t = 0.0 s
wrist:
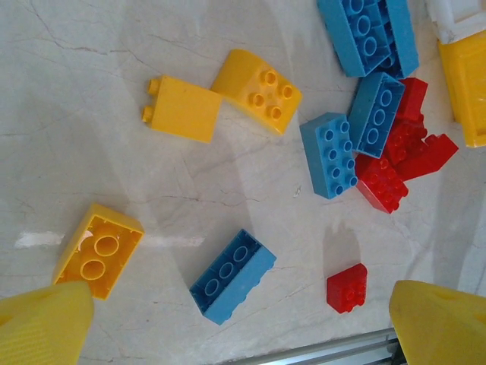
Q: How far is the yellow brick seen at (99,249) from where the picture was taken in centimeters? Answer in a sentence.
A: The yellow brick seen at (99,249) sits 17.0 cm from the camera.
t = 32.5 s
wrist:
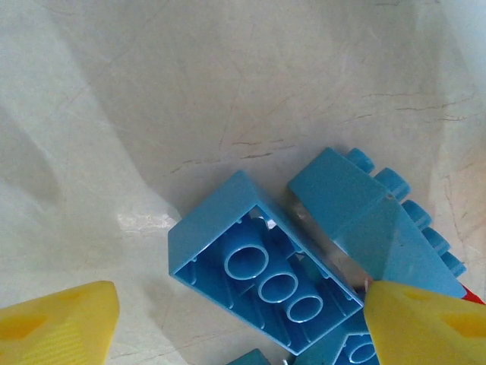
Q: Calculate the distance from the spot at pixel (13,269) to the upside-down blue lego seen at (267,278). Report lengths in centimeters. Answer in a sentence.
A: As the crow flies, the spot at pixel (13,269) to the upside-down blue lego seen at (267,278) is 8.1 cm.
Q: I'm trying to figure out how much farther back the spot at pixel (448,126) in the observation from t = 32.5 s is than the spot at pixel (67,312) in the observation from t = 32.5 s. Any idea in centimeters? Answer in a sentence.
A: With the spot at pixel (67,312) in the observation from t = 32.5 s set to zero depth, the spot at pixel (448,126) in the observation from t = 32.5 s sits at 3.8 cm.
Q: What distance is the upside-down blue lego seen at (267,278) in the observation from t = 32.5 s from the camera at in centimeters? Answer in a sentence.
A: The camera sees the upside-down blue lego seen at (267,278) in the observation from t = 32.5 s at a depth of 8.9 cm.
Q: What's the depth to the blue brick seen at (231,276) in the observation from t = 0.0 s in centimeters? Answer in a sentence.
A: The estimated depth of the blue brick seen at (231,276) in the observation from t = 0.0 s from the camera is 21.2 cm.
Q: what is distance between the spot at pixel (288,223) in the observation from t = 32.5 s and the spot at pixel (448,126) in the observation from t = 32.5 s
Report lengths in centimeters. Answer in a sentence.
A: A straight line from the spot at pixel (288,223) in the observation from t = 32.5 s to the spot at pixel (448,126) in the observation from t = 32.5 s would be 7.1 cm long.
